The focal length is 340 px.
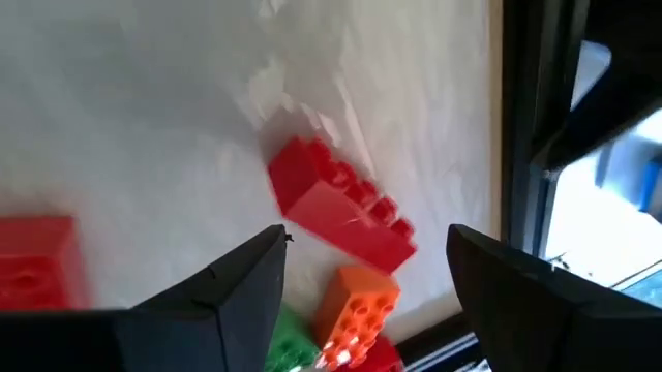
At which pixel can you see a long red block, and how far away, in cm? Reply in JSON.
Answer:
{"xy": [335, 211], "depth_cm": 11.7}

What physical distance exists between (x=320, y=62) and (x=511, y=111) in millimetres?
96

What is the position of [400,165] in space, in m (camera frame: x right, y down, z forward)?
(0.034, -0.009, 0.158)

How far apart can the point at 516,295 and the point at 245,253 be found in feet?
0.20

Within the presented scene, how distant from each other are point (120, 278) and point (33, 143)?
0.217 feet

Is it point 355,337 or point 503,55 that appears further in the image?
point 355,337

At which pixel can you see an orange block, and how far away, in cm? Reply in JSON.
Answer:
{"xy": [357, 304], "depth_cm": 17.6}

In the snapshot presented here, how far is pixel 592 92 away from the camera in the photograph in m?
0.14

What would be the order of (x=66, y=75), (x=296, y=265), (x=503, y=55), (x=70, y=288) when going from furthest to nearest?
(x=296, y=265) → (x=503, y=55) → (x=70, y=288) → (x=66, y=75)

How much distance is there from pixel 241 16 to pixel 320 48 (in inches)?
1.09

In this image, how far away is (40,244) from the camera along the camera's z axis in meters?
0.11

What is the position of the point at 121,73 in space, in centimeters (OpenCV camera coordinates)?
(-6.3, -3.4, 10.2)

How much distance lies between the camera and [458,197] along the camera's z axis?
0.602 ft

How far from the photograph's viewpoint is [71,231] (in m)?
0.12

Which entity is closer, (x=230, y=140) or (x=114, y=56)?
(x=114, y=56)

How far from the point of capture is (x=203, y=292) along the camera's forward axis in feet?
0.21

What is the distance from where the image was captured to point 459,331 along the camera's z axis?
252mm

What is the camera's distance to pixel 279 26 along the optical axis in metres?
0.11

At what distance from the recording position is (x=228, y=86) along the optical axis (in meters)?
0.11
